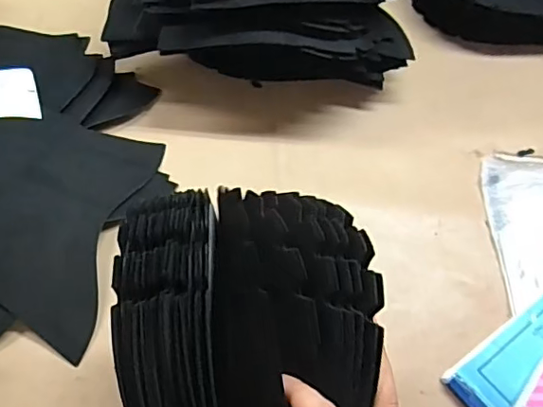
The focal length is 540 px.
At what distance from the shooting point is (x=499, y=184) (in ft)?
2.134

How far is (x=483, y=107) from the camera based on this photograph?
695 mm

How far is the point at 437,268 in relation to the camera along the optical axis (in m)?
0.590

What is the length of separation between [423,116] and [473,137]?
0.201 ft

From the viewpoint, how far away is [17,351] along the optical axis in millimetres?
470

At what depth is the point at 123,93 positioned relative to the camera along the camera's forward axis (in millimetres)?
619

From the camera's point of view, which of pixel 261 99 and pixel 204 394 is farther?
pixel 261 99

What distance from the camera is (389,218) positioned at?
1.959 ft

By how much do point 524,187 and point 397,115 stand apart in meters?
0.156

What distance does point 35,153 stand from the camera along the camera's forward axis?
522 millimetres

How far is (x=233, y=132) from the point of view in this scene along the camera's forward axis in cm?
63.3

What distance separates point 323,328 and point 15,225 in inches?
12.92

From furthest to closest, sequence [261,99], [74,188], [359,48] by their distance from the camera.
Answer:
[261,99] > [359,48] > [74,188]

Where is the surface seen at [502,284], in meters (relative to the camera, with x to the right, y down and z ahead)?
(0.226, 0.083, 0.591)

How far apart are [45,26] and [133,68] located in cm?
13.7

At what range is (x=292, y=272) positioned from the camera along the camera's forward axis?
0.312 meters

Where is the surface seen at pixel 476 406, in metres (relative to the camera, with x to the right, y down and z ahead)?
(0.178, 0.183, 0.518)

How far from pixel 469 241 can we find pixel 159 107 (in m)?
0.369

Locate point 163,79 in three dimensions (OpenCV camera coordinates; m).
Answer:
(-0.133, -0.150, 0.650)

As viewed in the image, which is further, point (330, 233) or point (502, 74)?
point (502, 74)

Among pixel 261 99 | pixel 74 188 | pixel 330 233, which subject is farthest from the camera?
pixel 261 99

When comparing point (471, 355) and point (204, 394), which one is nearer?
point (204, 394)

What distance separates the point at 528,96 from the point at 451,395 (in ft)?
1.267
